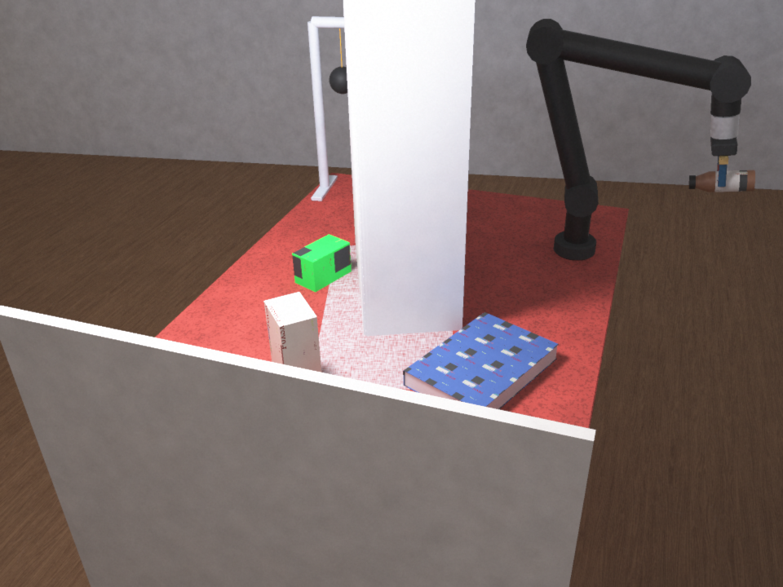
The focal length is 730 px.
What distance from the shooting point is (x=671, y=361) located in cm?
274.3

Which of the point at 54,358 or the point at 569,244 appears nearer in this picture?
the point at 54,358

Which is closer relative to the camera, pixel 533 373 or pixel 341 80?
pixel 533 373

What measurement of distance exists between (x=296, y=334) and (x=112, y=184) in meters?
3.445

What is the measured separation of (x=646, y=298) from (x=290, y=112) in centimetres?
232.1

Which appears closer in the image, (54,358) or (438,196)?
(54,358)

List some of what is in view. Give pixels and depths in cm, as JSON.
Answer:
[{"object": "ball", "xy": [338, 80], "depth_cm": 188.5}, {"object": "book", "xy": [482, 364], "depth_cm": 133.1}]

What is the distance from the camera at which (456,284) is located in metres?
1.427

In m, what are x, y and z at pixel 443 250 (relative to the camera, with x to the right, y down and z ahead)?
(0.098, -0.081, 1.385)

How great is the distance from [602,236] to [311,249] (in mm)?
727

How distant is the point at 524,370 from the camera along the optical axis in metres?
1.312

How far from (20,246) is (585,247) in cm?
299.2

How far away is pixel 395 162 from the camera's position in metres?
1.284

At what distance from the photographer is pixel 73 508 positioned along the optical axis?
1305 mm

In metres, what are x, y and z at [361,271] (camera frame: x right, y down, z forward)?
(-0.057, -0.043, 1.398)

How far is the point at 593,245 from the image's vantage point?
1.711 m

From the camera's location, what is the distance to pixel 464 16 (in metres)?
1.165

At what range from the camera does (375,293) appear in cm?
142.1
